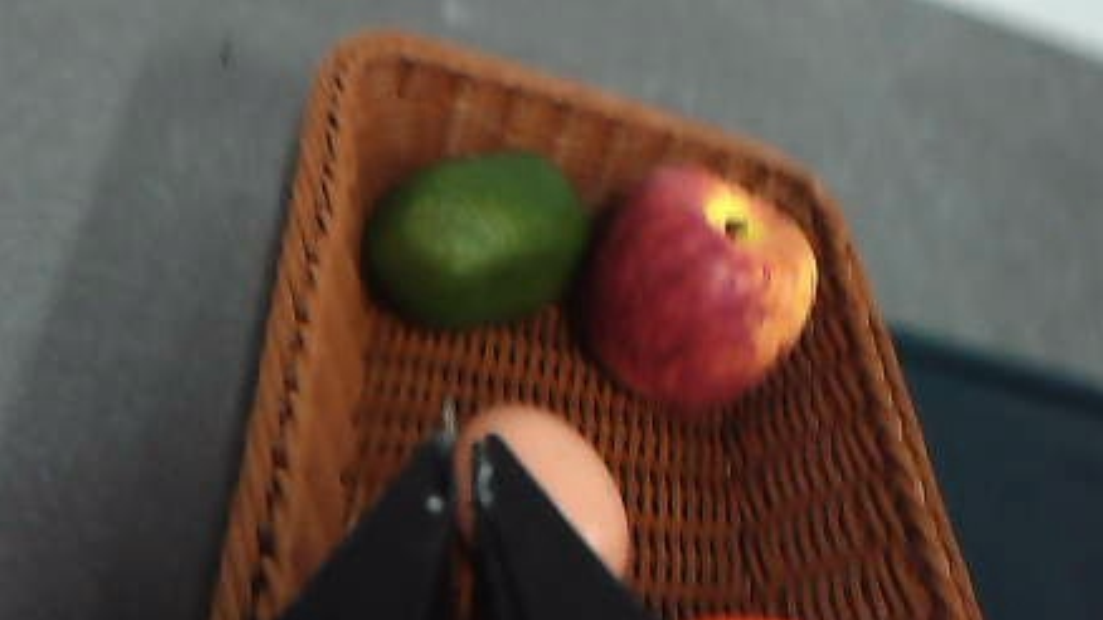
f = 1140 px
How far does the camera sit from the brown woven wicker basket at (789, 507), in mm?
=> 358 millimetres
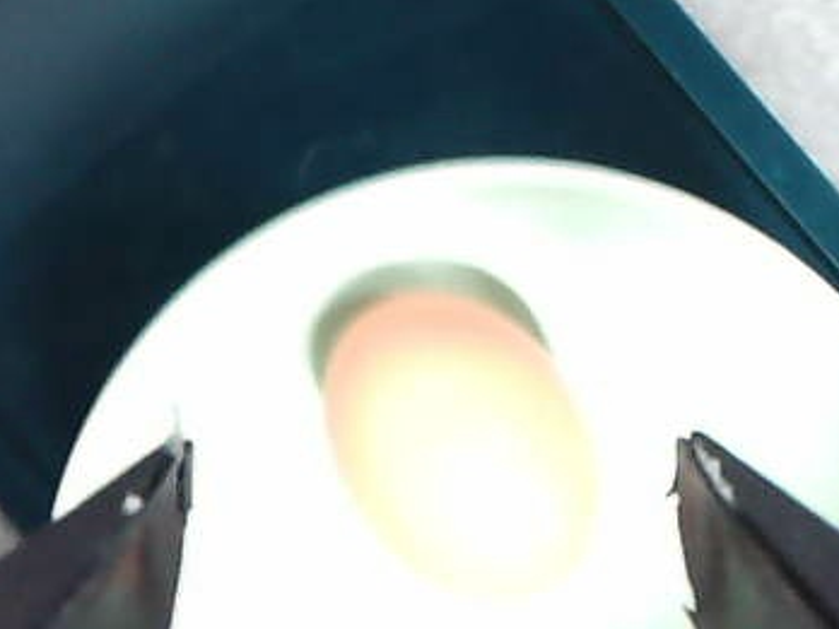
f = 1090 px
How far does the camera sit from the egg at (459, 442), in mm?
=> 191 millimetres
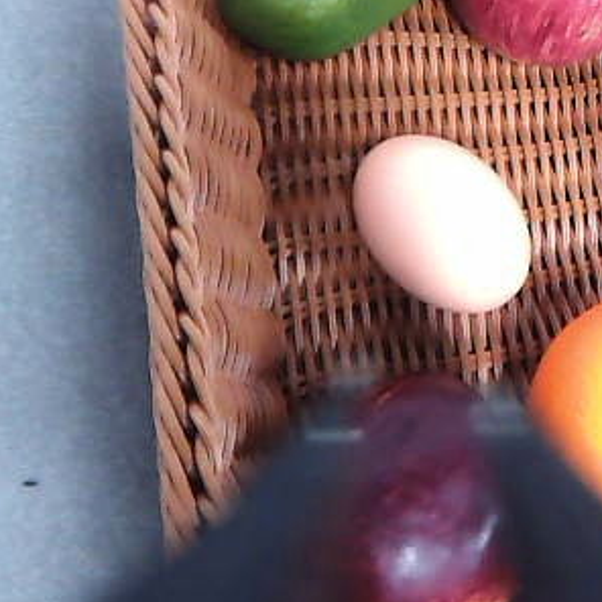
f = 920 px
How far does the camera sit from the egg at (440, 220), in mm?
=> 259 millimetres
